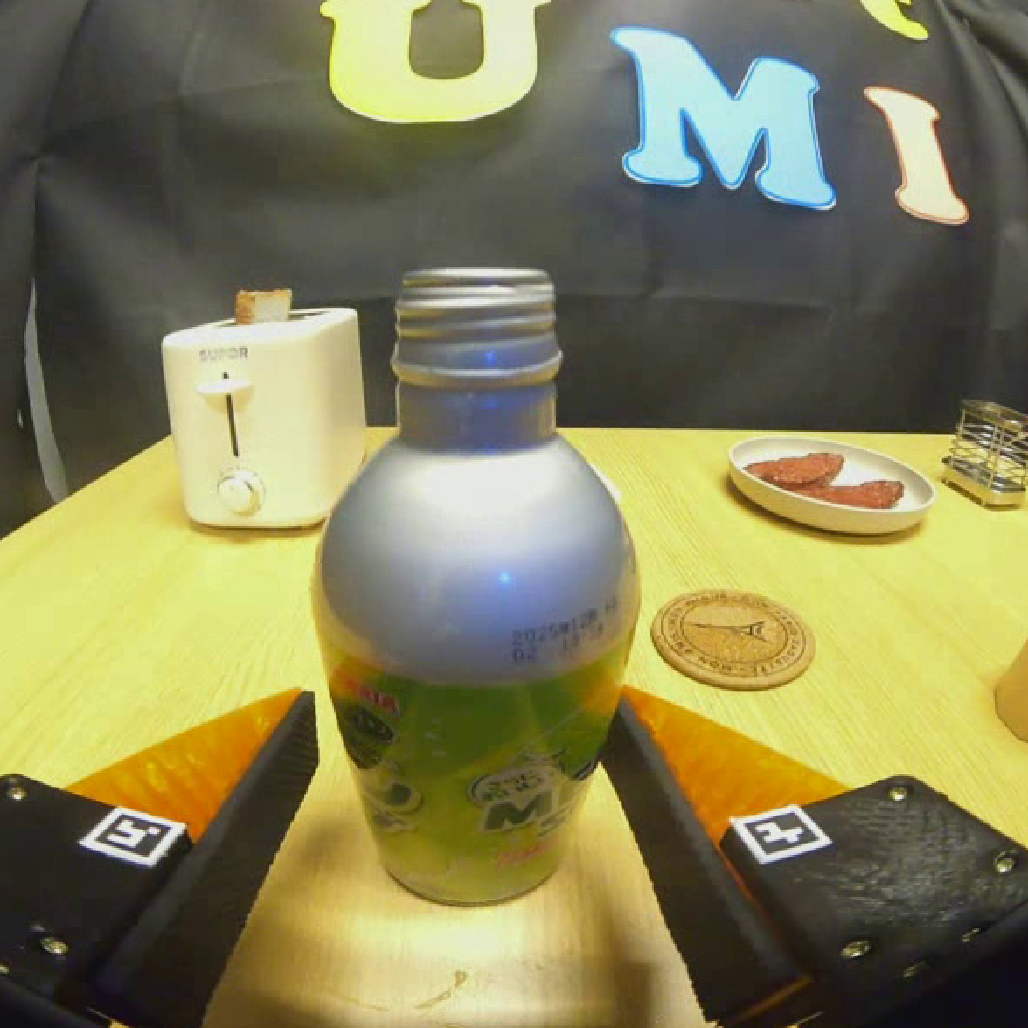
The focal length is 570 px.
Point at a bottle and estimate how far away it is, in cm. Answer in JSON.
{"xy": [472, 567], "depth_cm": 8.4}
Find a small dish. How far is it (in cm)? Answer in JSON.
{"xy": [869, 465], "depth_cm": 44.2}
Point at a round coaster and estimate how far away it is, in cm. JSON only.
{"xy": [729, 637], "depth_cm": 24.8}
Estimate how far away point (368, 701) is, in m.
0.093
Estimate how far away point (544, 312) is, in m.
0.089
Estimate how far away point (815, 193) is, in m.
0.579
